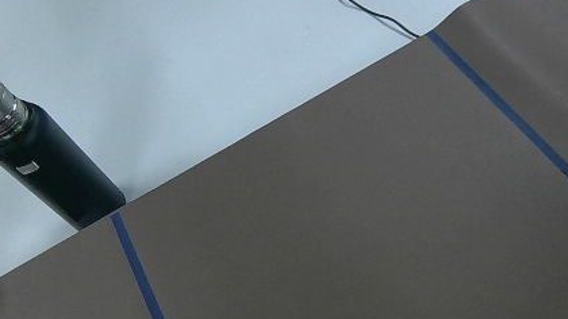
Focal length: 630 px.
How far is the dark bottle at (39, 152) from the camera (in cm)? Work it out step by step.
Physical size ≈ 6.5 cm
Endpoints: (15, 177), (61, 131)
Size in the image = √((61 - 15)² + (177 - 131)²) = 65 px
Distance from the camera = focal length · physical size / size in the image = 630 · 6.5 / 65 = 63.0 cm
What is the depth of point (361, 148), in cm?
65.6
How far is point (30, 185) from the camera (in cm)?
67.2
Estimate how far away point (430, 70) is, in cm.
69.0
